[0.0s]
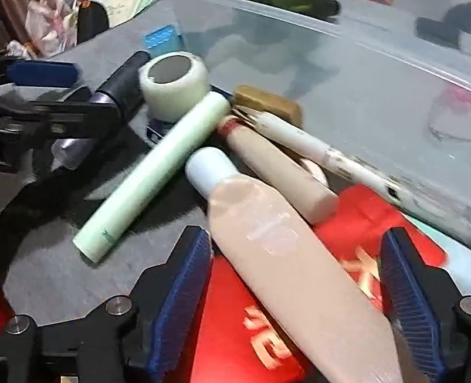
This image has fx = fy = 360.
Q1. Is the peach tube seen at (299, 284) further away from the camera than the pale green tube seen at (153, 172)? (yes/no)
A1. No.

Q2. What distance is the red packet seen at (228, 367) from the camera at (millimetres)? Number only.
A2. 102

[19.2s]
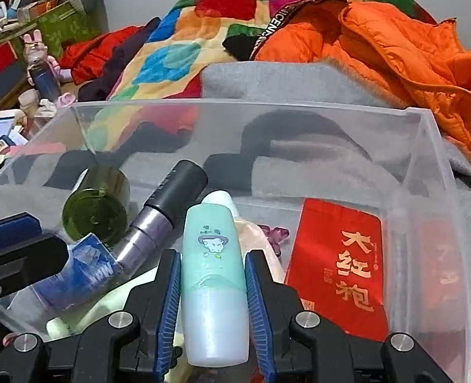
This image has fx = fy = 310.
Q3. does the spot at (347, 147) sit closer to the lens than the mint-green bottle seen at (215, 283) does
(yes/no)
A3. No.

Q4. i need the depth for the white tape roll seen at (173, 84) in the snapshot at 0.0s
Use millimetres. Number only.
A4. 179

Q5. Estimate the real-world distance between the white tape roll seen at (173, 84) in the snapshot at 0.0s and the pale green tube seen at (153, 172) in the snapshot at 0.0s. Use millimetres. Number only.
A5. 48

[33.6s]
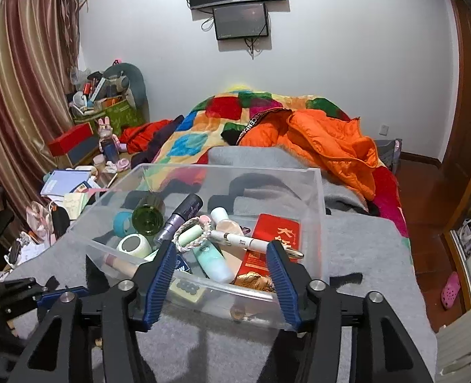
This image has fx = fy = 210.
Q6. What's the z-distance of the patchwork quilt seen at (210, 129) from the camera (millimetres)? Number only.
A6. 749

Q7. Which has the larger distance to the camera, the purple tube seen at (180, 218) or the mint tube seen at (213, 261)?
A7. purple tube

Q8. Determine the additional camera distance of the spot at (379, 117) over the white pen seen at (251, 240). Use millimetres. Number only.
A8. 1242

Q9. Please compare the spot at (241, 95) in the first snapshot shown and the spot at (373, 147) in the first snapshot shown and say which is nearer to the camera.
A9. spot at (373, 147) in the first snapshot shown

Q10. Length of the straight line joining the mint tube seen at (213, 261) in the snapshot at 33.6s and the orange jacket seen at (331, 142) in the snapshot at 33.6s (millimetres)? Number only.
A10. 382

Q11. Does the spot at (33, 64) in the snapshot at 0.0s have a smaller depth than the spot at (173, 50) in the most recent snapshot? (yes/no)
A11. Yes.

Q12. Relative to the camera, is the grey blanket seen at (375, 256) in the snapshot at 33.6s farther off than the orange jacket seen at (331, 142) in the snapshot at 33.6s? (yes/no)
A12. No.

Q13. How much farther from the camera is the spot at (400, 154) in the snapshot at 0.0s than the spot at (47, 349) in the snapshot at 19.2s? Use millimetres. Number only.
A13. 84

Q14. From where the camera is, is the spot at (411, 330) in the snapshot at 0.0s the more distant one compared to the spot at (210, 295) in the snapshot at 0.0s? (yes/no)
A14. No.

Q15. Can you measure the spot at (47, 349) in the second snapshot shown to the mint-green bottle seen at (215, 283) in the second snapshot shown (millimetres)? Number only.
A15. 62

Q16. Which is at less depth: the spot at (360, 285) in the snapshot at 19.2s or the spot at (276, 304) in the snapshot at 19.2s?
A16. spot at (276, 304) in the snapshot at 19.2s

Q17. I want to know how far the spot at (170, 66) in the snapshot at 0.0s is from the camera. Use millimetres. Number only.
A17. 192

